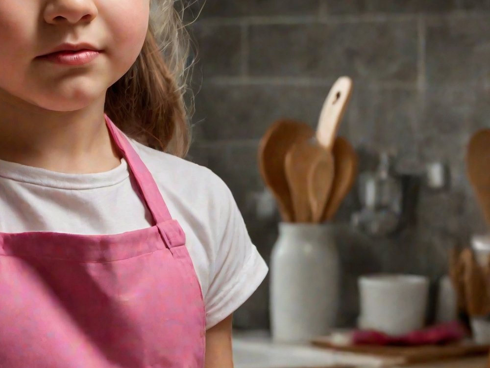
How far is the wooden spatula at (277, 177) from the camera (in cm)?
278.5
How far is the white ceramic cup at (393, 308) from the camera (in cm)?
264.3
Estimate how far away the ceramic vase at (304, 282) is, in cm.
273.8
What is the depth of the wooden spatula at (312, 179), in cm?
274.2
